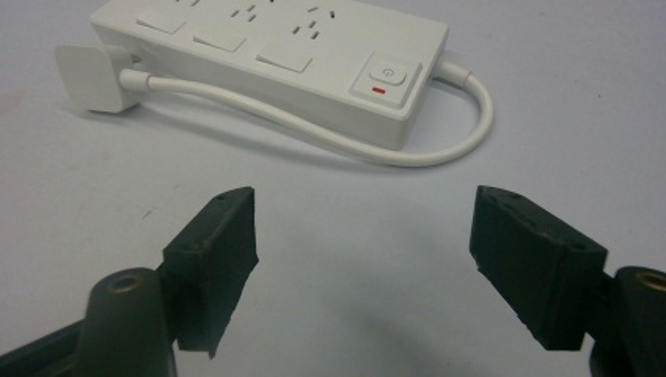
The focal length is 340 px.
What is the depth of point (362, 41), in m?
0.20
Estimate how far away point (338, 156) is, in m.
0.18
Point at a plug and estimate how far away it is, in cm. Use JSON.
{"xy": [91, 65], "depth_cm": 18.2}
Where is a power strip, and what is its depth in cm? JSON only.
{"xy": [333, 62], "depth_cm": 18.8}
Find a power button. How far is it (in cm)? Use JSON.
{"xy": [387, 73], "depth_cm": 17.9}
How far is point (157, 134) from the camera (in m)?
0.19
